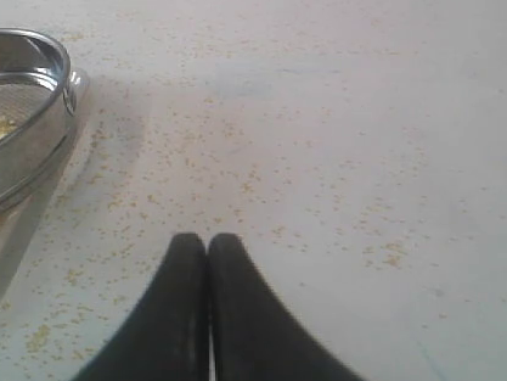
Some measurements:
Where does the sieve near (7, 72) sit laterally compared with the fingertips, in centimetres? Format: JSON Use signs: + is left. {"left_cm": 15.5}
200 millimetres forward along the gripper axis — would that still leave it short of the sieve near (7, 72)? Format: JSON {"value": true}
